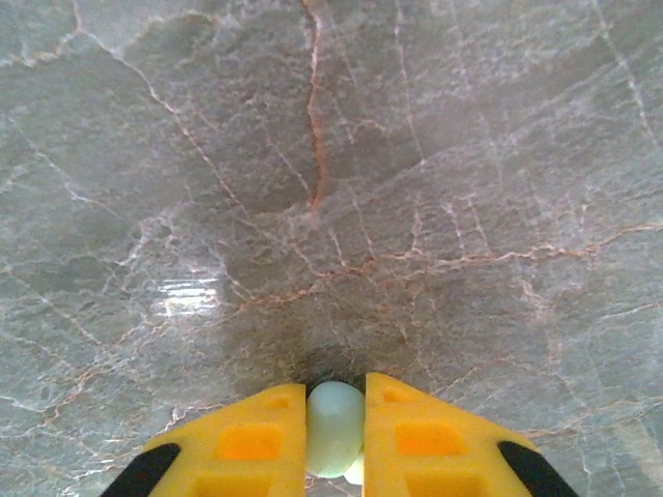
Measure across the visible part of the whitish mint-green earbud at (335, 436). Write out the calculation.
True size ≈ 2.1 cm
Edges: (335, 381), (335, 477)
Apparent size = 477 − 381 = 96 px
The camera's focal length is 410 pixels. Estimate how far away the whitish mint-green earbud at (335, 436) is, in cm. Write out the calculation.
Distance = focal length × true size ÷ apparent size = 410 × 2.1 ÷ 96 = 9.0 cm
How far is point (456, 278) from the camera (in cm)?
8.1
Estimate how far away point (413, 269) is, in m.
0.08
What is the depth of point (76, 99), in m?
0.06
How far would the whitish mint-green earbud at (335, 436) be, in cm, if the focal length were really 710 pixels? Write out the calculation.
Distance = focal length × true size ÷ apparent size = 710 × 2.1 ÷ 96 = 15.5 cm
